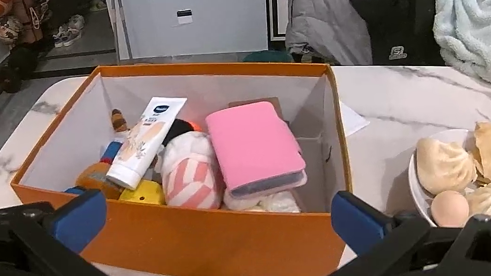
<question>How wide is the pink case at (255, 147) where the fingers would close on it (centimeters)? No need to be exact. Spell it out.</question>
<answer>Eight centimetres.</answer>
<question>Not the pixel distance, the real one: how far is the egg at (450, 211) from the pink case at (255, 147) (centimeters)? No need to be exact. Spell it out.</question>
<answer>Twenty-two centimetres.</answer>
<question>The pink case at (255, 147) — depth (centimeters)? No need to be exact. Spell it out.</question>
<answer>Thirty-four centimetres.</answer>
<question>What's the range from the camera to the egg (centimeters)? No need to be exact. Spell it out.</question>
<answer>Thirty centimetres.</answer>
